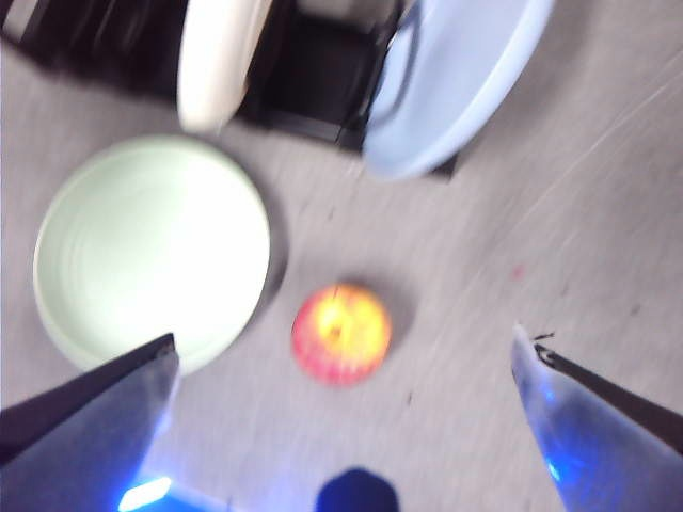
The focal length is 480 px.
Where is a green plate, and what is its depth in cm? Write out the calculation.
Pixel: (153, 248)
Edge pixels: (35, 249), (267, 259)
Apparent size = sqrt((267 - 35)**2 + (259 - 249)**2) = 232 px
Physical size ~ 19.7 cm
Distance from the camera = focal length * physical size / apparent size = 480 * 19.7 / 232 = 40.8 cm
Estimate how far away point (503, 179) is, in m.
0.396
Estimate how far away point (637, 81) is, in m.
0.397
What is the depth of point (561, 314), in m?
0.373
